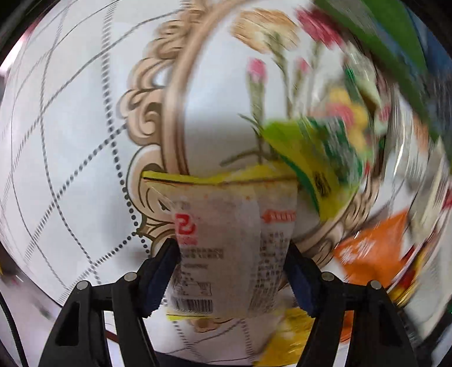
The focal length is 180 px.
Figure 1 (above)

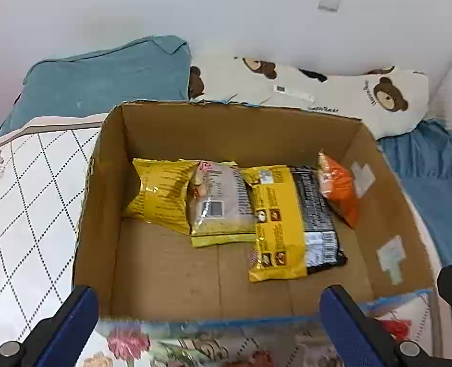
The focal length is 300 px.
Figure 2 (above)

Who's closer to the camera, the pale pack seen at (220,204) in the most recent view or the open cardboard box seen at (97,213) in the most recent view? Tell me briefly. Closer: the open cardboard box
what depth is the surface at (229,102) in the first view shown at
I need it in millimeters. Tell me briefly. About 92 mm from the camera.
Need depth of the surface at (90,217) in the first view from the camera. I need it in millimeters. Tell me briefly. It's 95 mm away.
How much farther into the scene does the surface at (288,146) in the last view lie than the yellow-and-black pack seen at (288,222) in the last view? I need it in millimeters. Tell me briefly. Estimated 60 mm.
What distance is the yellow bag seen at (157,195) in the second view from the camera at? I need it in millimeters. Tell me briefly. That's 324 mm.
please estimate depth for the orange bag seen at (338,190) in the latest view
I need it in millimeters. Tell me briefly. I'd say 356 mm.
